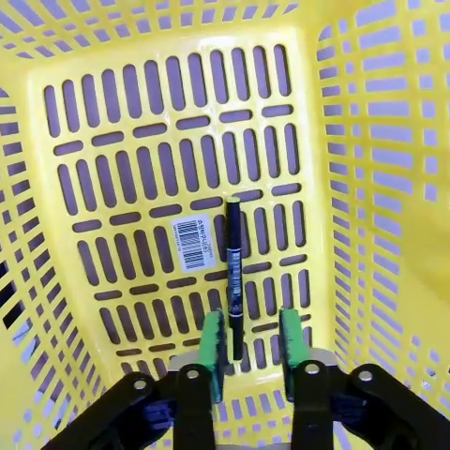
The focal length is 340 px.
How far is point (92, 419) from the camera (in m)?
0.081
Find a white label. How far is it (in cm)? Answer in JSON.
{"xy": [191, 230], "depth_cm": 22.6}
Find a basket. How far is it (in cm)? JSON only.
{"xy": [106, 121], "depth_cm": 19.1}
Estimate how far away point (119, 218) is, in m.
0.216
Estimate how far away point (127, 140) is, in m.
0.198
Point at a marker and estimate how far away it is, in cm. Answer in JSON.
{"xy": [233, 203], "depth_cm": 21.4}
